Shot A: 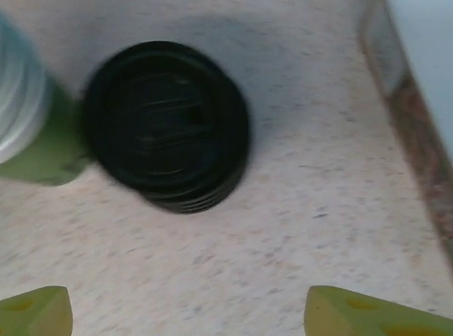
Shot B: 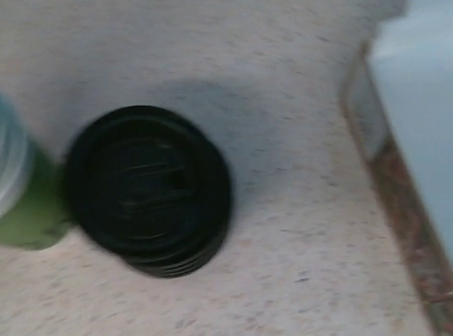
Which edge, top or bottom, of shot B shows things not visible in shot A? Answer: Top.
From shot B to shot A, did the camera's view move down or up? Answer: Down.
